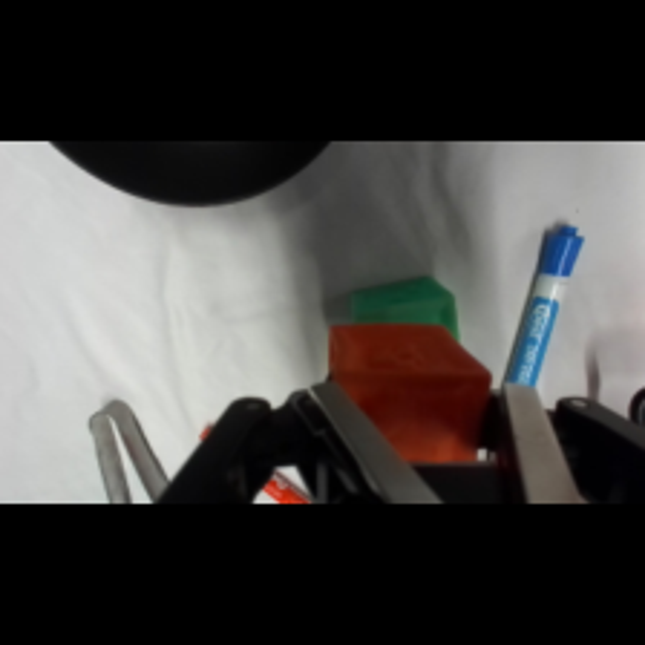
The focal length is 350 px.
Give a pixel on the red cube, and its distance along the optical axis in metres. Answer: (x=407, y=387), 0.117 meters
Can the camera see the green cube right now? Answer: Yep
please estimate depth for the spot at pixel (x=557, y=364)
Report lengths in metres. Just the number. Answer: 0.246
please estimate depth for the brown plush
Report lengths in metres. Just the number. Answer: Not in view
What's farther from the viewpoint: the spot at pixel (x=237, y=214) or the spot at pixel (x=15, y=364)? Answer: spot at pixel (x=15, y=364)
